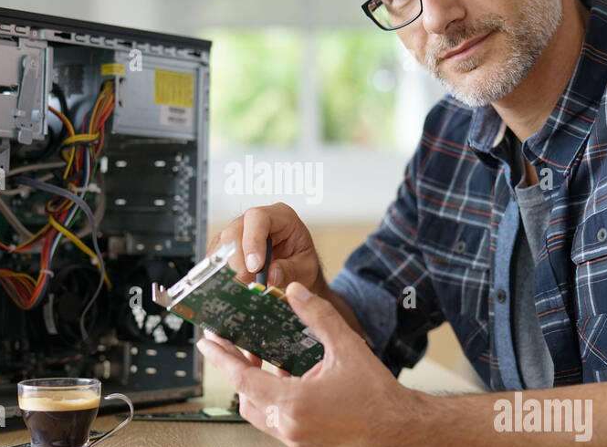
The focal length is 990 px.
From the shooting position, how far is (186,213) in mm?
1418

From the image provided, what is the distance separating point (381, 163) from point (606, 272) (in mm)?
5460

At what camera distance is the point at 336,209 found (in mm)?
6588

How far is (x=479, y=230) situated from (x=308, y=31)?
206 inches

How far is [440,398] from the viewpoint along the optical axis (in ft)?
3.10

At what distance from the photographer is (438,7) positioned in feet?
4.38

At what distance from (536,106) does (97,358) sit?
717 millimetres

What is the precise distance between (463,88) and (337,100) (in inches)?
210

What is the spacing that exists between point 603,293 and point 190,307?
54 centimetres

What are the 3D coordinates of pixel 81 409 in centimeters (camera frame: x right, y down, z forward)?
(-23, 19, 103)

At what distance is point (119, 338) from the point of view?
1376 millimetres

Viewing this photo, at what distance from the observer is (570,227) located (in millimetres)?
1277

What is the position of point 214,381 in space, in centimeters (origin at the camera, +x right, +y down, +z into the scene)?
(-15, 26, 161)

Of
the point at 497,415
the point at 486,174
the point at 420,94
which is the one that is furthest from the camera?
the point at 420,94

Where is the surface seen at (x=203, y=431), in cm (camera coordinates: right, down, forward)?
(-12, 25, 121)

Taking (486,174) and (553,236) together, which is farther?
(486,174)

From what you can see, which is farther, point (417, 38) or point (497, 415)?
point (417, 38)

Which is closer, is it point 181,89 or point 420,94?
point 181,89

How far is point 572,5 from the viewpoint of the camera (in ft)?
4.73

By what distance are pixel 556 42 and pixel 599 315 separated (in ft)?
1.35

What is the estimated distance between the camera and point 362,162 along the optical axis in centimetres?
664

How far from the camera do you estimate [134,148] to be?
140cm

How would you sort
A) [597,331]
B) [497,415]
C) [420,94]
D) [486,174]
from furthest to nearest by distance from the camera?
[420,94], [486,174], [597,331], [497,415]
